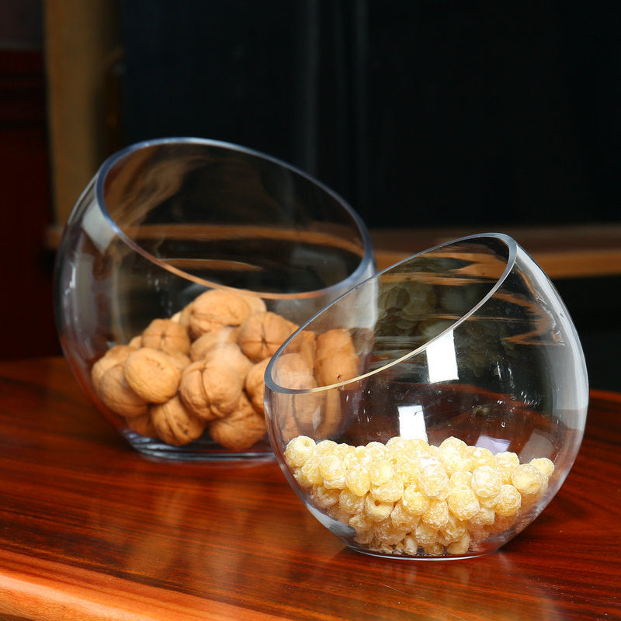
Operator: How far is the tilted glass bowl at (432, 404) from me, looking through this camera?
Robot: 0.671 m.
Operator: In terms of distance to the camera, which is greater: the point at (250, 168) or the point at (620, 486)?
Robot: The point at (250, 168).
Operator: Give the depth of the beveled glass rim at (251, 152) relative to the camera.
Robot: 0.973 m.
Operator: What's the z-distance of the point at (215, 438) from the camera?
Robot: 0.812 m.
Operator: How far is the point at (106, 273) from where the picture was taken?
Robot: 0.857 m.
